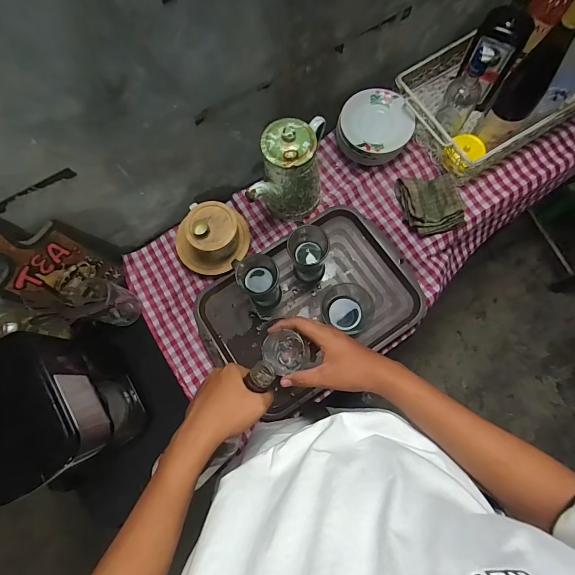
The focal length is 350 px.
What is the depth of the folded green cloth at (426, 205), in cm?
72.1
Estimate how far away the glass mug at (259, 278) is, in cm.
68.1
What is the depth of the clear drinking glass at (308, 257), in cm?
69.0
